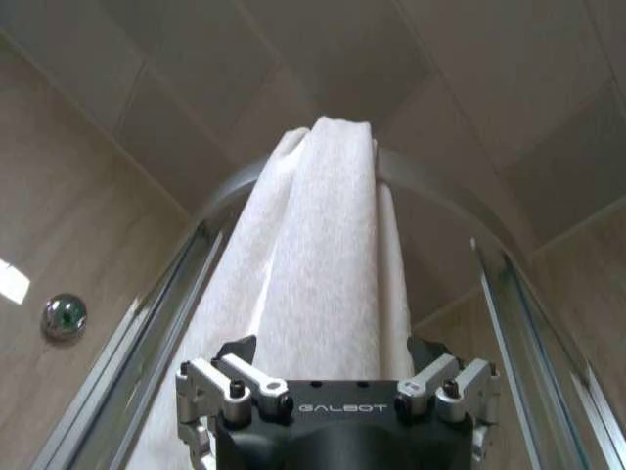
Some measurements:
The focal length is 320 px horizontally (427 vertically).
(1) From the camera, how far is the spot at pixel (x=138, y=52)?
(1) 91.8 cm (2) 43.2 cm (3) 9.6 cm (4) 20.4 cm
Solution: 1
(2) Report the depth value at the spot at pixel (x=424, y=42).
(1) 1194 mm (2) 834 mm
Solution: 2
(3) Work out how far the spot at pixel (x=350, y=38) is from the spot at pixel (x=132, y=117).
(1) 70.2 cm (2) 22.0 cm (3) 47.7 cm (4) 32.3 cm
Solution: 1
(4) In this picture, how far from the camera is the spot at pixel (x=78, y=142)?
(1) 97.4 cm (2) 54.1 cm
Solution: 1
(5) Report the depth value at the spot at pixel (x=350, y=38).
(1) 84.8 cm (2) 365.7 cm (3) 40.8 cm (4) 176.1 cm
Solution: 1
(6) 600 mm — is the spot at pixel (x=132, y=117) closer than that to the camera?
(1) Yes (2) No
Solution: 2
